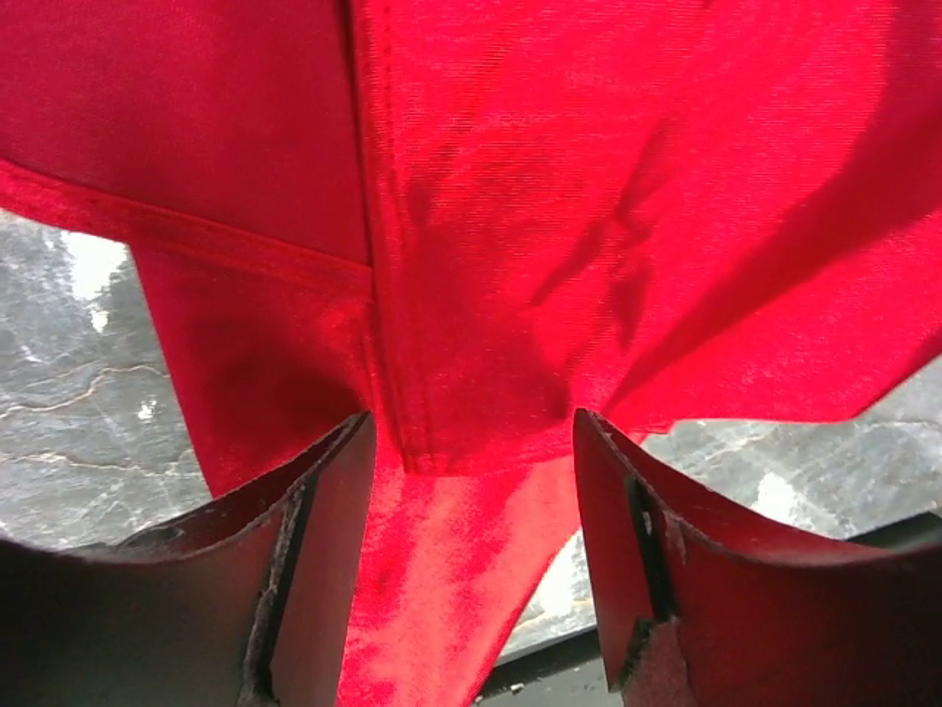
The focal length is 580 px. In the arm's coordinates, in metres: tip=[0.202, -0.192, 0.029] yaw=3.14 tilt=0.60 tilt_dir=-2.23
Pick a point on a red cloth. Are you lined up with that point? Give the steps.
Red cloth: at (652, 212)
Going straight down, the gripper lands at: (457, 409)
Error right in the image ≈ 0.058 m
Error up in the image ≈ 0.049 m
Image right, in the arm's axes = (cos(yaw), sin(yaw)) = (cos(3.14), sin(3.14)) = (-1.000, 0.002)
Image up, in the arm's axes = (-sin(yaw), cos(yaw)) = (-0.002, -1.000)
Move = error right · image right + error up · image up = 0.058 · (-1.000, 0.002) + 0.049 · (-0.002, -1.000) = (-0.058, -0.049) m
Goal = tip + move = (0.202, -0.192) + (-0.058, -0.049) = (0.144, -0.241) m
Distance to move = √((-0.058)² + (-0.049)²) = 0.076 m
Lined up (within 0.02 m)? 0.076 ≥ 0.02, so no
